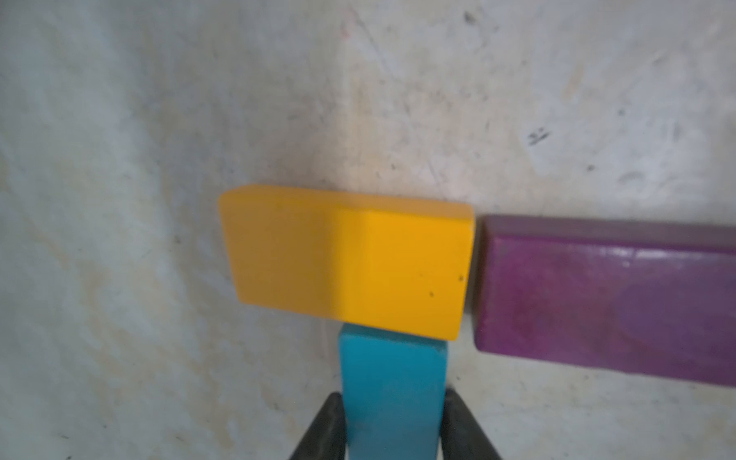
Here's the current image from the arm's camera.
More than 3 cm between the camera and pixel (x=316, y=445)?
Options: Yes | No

Yes

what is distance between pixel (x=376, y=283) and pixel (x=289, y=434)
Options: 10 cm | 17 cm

10 cm

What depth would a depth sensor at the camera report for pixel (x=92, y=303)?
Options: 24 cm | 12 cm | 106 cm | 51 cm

12 cm

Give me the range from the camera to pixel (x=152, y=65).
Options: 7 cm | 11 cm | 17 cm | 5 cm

7 cm

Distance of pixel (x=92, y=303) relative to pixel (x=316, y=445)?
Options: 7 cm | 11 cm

11 cm

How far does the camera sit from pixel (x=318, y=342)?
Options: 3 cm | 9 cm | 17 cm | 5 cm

9 cm

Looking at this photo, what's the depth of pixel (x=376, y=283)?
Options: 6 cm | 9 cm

6 cm

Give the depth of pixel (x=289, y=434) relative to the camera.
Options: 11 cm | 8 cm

11 cm

